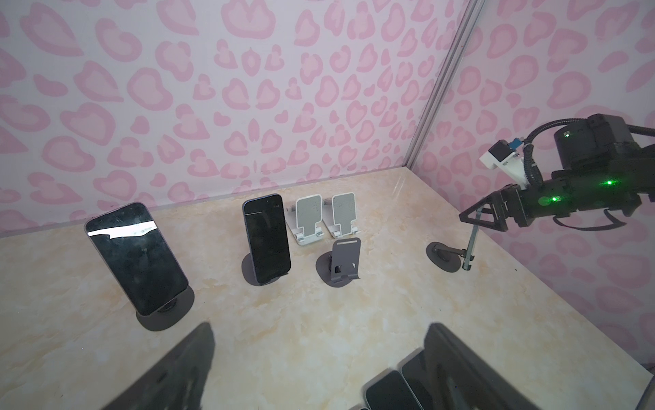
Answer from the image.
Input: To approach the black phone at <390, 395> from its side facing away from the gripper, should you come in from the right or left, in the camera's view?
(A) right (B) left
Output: A
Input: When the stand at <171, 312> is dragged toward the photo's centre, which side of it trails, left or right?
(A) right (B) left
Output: B
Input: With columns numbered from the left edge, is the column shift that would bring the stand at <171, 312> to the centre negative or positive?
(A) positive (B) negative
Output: A
